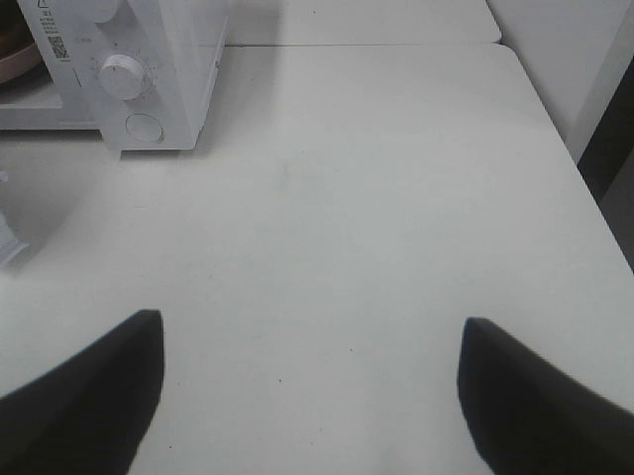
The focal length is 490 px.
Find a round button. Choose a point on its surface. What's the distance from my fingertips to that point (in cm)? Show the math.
Where the fingertips would meet: pixel (317, 347), depth ~ 12.0 cm
Round button: pixel (124, 79), depth ~ 44.6 cm
Forward = object depth - fingertip depth = 44.6 - 12.0 = 32.6 cm
Right of the fingertips ~ -17.3 cm
Down from the fingertips ~ -15.6 cm
Distance = sqrt(forward**2 + right**2 + down**2) = sqrt(32.6**2 + (-17.3)**2 + (-15.6)**2) = 40.1 cm
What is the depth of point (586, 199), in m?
0.48
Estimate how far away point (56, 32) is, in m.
0.43
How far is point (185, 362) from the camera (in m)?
0.38
